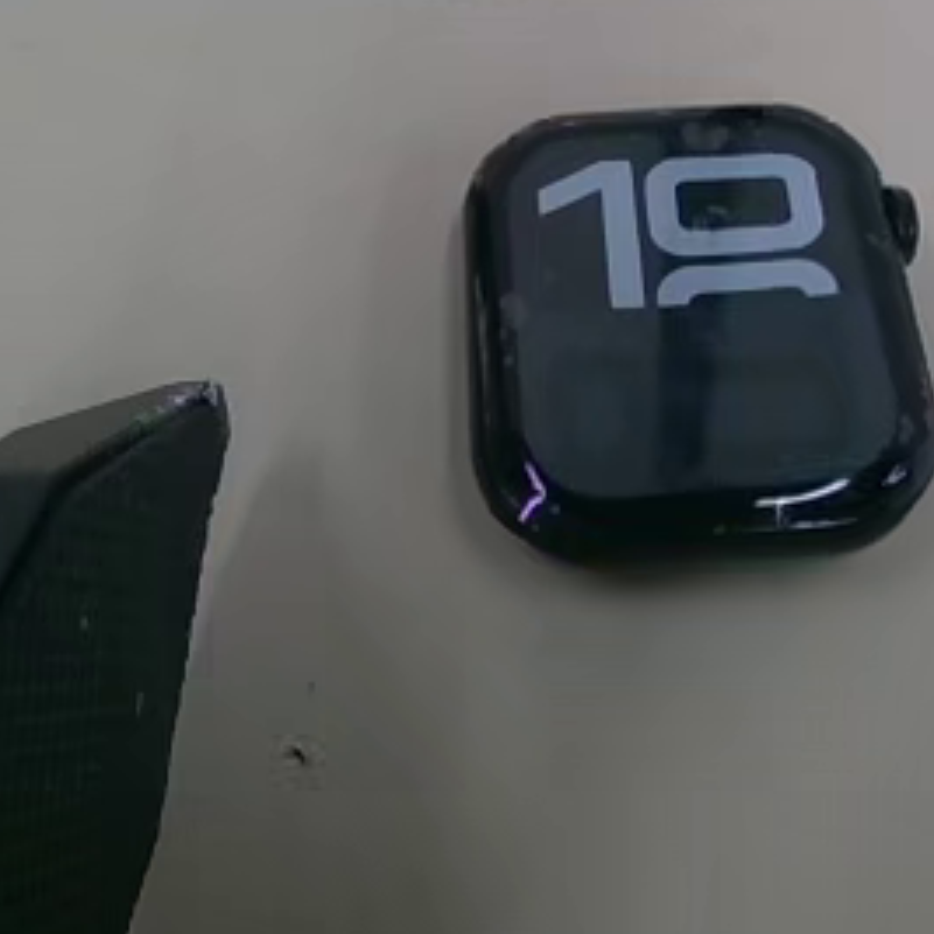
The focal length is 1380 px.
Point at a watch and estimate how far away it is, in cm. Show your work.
Location: (701, 376)
Edge pixels: (469, 347), (916, 316)
Span in pixels = √((916 − 469)² + (347 − 316)²) = 448 px
Actual span ≈ 3.5 cm
Distance from the camera = focal length × actual span / span in pixels = 1380 × 3.5 / 448 = 10.8 cm
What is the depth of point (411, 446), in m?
0.113
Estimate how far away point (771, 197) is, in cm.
11.1
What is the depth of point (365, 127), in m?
0.131
